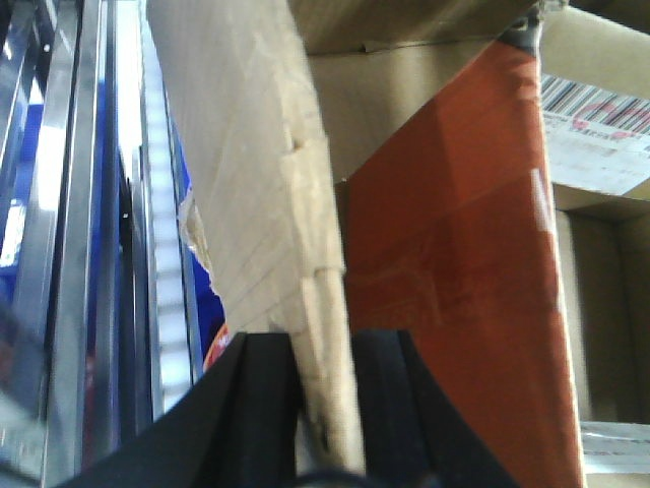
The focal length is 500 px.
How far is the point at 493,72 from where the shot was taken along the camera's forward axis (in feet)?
0.476

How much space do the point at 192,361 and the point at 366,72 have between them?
265 millimetres

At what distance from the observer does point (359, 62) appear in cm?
34.9

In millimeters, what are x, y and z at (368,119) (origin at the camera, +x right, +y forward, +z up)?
(37, 335, 68)

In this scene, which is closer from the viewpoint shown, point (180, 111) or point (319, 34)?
point (180, 111)

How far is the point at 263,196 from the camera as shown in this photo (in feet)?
0.341

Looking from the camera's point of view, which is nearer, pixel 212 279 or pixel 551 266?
pixel 551 266

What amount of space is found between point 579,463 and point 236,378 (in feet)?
0.308

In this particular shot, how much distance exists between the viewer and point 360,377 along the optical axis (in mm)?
86

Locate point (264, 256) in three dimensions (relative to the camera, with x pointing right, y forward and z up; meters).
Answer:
(-0.011, 0.110, -0.008)

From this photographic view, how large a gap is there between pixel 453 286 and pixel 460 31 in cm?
23.4

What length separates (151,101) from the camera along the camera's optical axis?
1.879 feet

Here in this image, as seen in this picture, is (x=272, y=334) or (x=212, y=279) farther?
(x=212, y=279)

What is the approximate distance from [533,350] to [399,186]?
0.103 m

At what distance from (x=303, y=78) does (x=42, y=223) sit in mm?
404

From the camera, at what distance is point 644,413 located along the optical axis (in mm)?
321

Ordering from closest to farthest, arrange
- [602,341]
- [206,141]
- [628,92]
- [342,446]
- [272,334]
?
[342,446] < [272,334] < [206,141] < [628,92] < [602,341]

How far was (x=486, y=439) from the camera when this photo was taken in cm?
15.3

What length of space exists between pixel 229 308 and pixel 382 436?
0.315 feet

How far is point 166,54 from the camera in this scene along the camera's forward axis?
0.625 feet

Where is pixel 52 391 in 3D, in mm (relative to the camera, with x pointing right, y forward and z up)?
(-182, 352, -119)

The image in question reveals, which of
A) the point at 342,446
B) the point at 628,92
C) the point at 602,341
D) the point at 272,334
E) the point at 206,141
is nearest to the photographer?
the point at 342,446

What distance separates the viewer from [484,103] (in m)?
0.151
